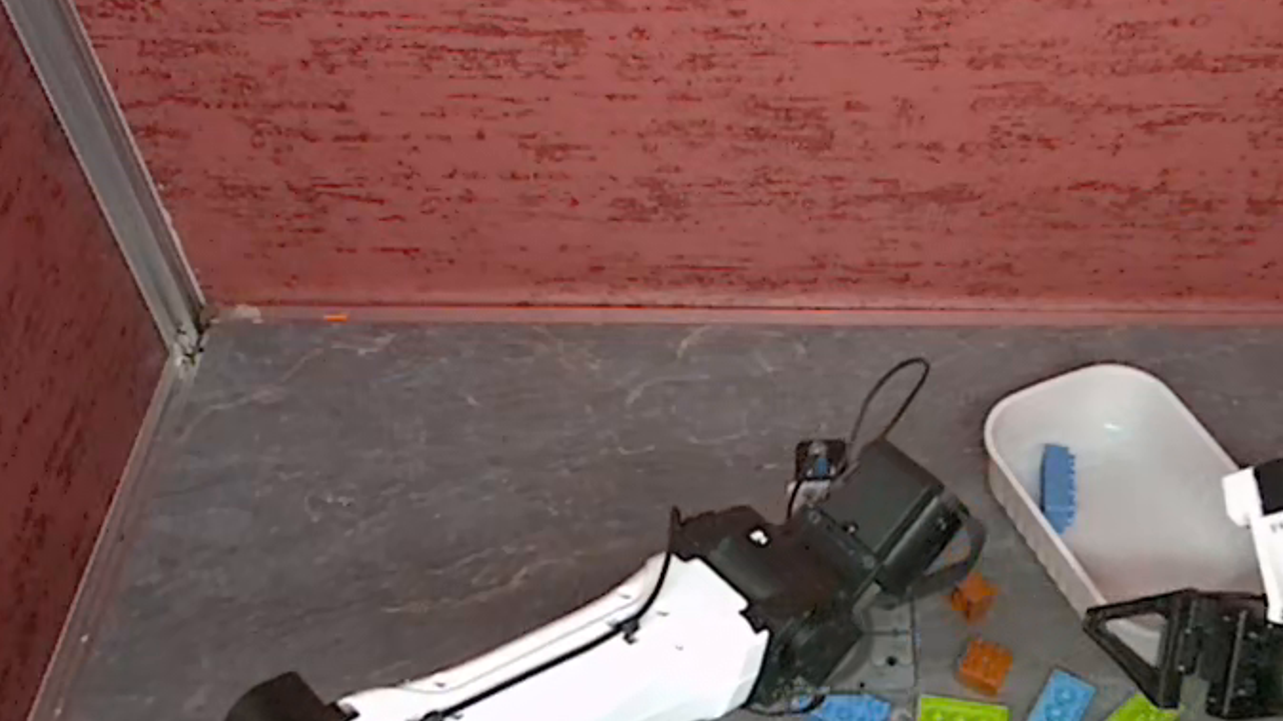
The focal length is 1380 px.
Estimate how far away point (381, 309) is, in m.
1.283
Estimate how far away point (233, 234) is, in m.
1.218
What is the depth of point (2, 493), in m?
0.999
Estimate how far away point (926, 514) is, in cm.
69.2
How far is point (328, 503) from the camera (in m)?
1.114
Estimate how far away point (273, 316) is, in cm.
127.0
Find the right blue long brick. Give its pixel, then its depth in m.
(1065, 701), 0.997 m
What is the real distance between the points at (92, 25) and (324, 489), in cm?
39.8
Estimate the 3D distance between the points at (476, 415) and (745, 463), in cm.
23.7
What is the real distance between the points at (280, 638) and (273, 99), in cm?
43.1
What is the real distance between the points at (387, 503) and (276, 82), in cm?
34.6
